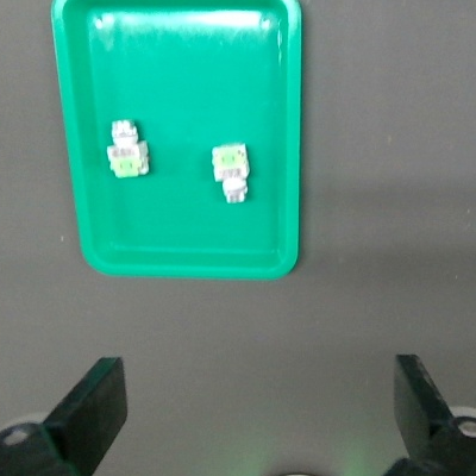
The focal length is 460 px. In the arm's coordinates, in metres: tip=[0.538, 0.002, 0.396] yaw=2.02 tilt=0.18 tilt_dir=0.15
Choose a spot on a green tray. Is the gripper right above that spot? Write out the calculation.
Green tray: at (187, 58)
Going straight down, the gripper lands at: (298, 181)
Offset right in the image ≈ -0.124 m
Offset up in the image ≈ 0.137 m
Image right, in the arm's axes = (cos(yaw), sin(yaw)) = (cos(2.02), sin(2.02)) = (-0.434, 0.901)
Image up, in the arm's axes = (-sin(yaw), cos(yaw)) = (-0.901, -0.434)
Move = offset right × image right + offset up × image up = -0.124 × (-0.434, 0.901) + 0.137 × (-0.901, -0.434) = (-0.070, -0.171) m
New position = tip + move = (0.538, 0.002) + (-0.070, -0.171) = (0.468, -0.169) m
Length of the move = √((-0.070)² + (-0.171)²) = 0.185 m
Lined up (within 0.02 m)? 0.185 ≥ 0.02, so no
